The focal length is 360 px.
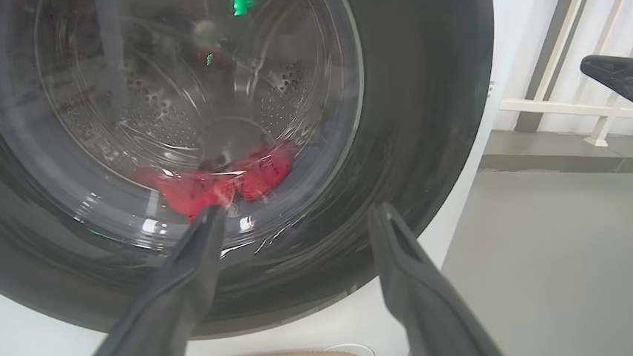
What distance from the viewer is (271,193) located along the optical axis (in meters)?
0.399

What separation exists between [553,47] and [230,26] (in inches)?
59.06

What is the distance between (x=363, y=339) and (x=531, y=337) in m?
0.412

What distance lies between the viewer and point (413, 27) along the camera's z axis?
27.1 cm

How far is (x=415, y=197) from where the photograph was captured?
0.342 metres

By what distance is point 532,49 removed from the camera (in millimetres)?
1369

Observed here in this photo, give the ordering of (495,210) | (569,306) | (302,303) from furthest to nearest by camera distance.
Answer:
1. (495,210)
2. (569,306)
3. (302,303)

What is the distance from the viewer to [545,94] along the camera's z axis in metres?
1.475

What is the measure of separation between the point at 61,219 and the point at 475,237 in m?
0.933

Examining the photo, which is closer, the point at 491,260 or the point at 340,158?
the point at 340,158

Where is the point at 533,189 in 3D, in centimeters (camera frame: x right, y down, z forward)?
(72.6, 3.8, 124.2)

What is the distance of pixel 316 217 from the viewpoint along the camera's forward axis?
0.368 m

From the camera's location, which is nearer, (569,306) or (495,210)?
(569,306)

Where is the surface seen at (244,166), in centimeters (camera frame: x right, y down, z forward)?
(-7.9, -1.2, 39.6)

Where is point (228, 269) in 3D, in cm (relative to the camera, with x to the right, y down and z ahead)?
(-9.0, 9.4, 37.0)

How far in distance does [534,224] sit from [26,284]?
115.7 centimetres

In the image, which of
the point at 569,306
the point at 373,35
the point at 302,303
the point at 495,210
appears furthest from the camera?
the point at 495,210

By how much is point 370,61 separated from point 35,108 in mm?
293

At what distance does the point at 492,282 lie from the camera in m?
0.835

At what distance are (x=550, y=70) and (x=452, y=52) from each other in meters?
1.427

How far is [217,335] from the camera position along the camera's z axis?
384 millimetres

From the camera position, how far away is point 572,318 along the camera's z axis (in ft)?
2.514
